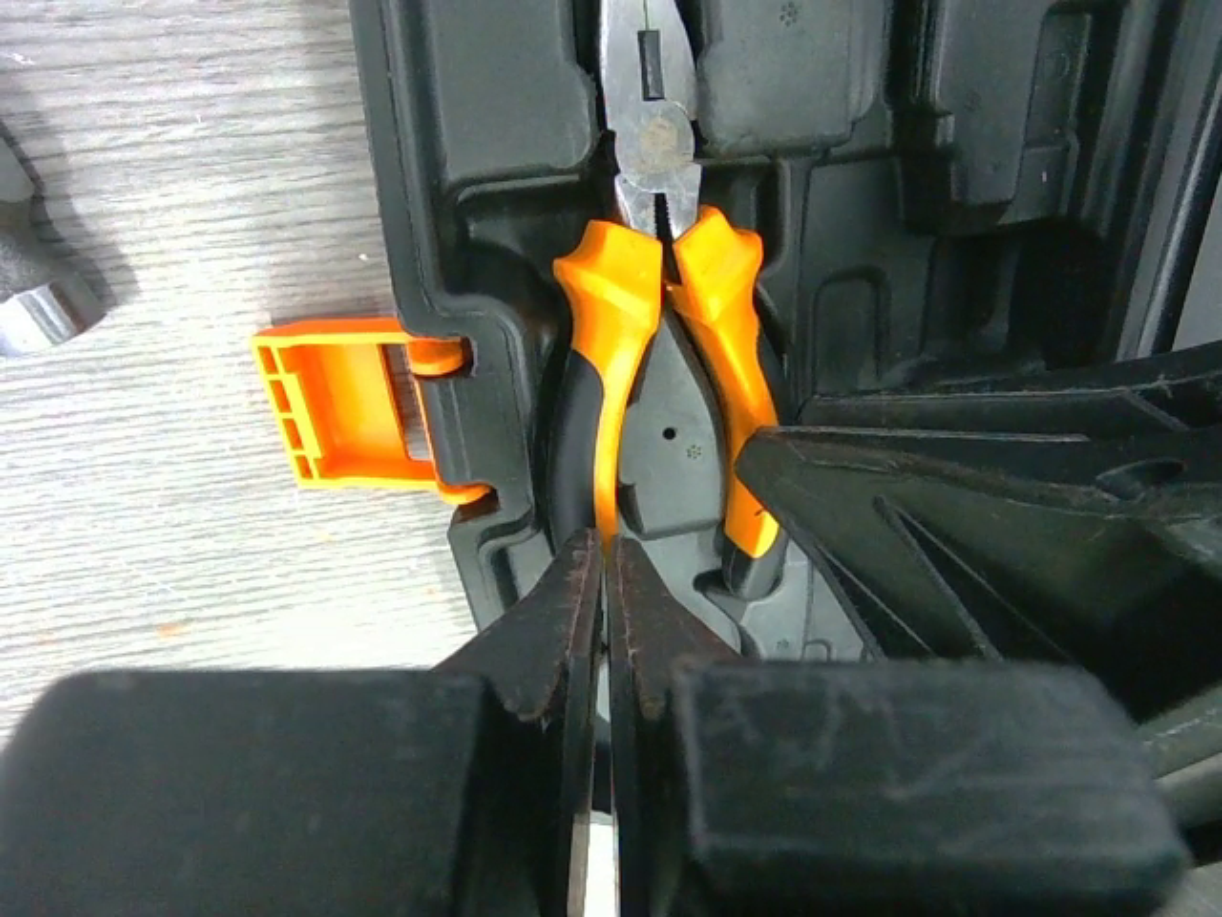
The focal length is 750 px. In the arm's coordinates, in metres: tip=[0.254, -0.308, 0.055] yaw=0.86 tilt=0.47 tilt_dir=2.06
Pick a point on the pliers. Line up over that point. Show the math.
Pliers: pixel (617, 285)
Going straight down, the gripper lands at: (573, 463)
Gap right in the picture: about 0.004 m
Gap up in the picture: about 0.051 m
Picture right, in the arm's axes = (cos(yaw), sin(yaw)) = (cos(0.86), sin(0.86)) = (0.652, 0.758)
Picture up, in the arm's axes = (-sin(yaw), cos(yaw)) = (-0.758, 0.652)
Move = gap right * picture right + gap up * picture up = 0.004 * (0.652, 0.758) + 0.051 * (-0.758, 0.652) = (-0.036, 0.036) m
Goal = tip + move = (0.254, -0.308) + (-0.036, 0.036) = (0.218, -0.272) m
Length of the move = sqrt((-0.036)^2 + 0.036^2) = 0.051 m
Lined up already (within 0.02 m)? 0.051 >= 0.02, so no
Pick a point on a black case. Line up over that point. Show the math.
Black case: pixel (974, 180)
Going straight down, the gripper lands at: (573, 463)
Gap right in the picture: about 0.073 m
Gap up in the picture: about 0.068 m
Picture right, in the arm's axes = (cos(yaw), sin(yaw)) = (cos(0.86), sin(0.86)) = (0.652, 0.758)
Picture up, in the arm's axes = (-sin(yaw), cos(yaw)) = (-0.758, 0.652)
Move = gap right * picture right + gap up * picture up = 0.073 * (0.652, 0.758) + 0.068 * (-0.758, 0.652) = (-0.004, 0.100) m
Goal = tip + move = (0.254, -0.308) + (-0.004, 0.100) = (0.250, -0.208) m
Length of the move = sqrt((-0.004)^2 + 0.100^2) = 0.100 m
Lined up already (within 0.02 m)? 0.100 >= 0.02, so no
